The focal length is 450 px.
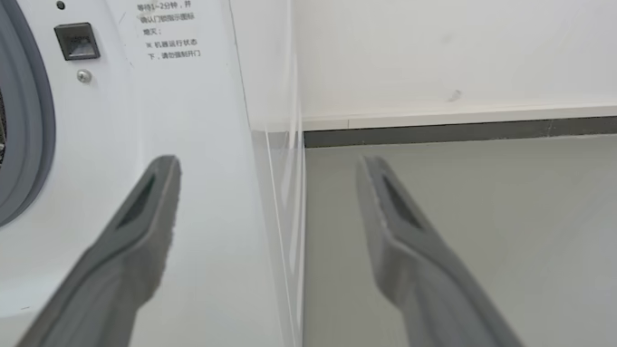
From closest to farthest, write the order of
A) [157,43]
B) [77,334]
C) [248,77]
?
[77,334], [157,43], [248,77]

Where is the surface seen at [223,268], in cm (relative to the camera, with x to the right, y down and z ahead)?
(-6.6, 7.3, 34.6)

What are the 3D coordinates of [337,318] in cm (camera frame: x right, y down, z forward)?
(3.9, 20.7, 66.3)

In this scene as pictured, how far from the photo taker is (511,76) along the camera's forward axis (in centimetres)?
90.0

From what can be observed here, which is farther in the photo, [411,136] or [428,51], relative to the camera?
[411,136]

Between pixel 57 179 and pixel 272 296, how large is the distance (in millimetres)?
192

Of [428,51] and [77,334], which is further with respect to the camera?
[428,51]

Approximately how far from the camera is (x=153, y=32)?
0.753 feet

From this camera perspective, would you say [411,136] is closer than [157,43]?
No

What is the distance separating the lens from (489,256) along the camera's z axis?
0.736 meters

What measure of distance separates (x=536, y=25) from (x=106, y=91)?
0.815 meters

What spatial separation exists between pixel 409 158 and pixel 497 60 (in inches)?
9.88

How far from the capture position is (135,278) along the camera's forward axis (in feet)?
0.266

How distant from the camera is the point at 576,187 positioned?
0.845 meters

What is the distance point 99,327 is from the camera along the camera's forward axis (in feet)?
0.221

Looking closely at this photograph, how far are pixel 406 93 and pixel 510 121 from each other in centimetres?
22.1

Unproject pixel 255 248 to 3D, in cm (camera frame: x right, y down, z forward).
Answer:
(-4.0, 5.5, 33.3)

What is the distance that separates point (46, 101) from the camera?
281mm

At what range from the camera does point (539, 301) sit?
663mm

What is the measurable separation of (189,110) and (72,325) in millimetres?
206

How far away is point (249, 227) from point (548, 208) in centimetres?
66.5

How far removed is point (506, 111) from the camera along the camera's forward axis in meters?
0.935

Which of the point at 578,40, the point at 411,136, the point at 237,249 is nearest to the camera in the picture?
the point at 237,249
